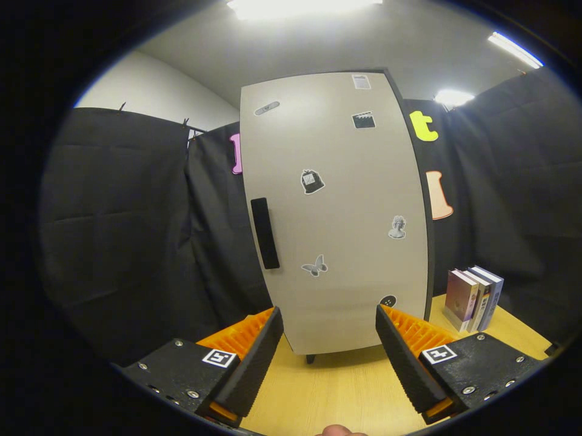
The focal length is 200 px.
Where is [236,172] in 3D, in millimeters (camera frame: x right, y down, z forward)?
(-310, -286, 1060)

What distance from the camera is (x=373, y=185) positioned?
29.3cm

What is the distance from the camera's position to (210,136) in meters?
1.11

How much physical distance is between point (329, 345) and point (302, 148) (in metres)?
0.46

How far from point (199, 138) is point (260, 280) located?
3.447 feet

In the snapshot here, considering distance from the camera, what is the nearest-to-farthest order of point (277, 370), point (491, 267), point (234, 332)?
1. point (234, 332)
2. point (277, 370)
3. point (491, 267)

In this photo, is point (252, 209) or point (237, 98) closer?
point (252, 209)

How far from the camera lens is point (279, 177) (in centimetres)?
32.9

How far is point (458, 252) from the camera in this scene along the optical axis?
2.554 feet

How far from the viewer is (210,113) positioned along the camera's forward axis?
1.67 m

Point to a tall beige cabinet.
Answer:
(334, 212)

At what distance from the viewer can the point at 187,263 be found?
903mm

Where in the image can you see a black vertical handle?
(265, 233)

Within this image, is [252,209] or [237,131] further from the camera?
[237,131]

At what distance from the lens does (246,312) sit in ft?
3.04

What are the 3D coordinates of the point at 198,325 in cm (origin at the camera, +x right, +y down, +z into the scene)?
(-51.4, 61.0, 80.2)

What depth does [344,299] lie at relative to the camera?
0.32 meters

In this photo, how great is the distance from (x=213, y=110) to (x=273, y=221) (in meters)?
2.09

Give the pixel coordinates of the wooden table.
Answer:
[337, 387]

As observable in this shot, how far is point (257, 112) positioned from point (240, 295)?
36.43 inches
